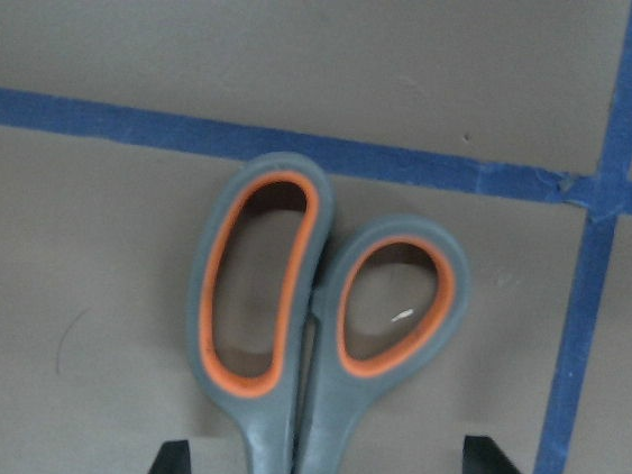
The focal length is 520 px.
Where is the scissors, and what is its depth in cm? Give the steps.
Location: (294, 465)
Endpoints: (192, 271), (375, 398)
Size in pixels = √((375 − 192)² + (398 − 271)²) = 223 px
Real size ≈ 6.6 cm
Depth = focal length × real size ÷ size in pixels = 520 × 6.6 ÷ 223 = 15.4 cm
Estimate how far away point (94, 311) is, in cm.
15.4
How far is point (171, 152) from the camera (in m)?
0.148
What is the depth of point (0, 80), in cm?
14.3
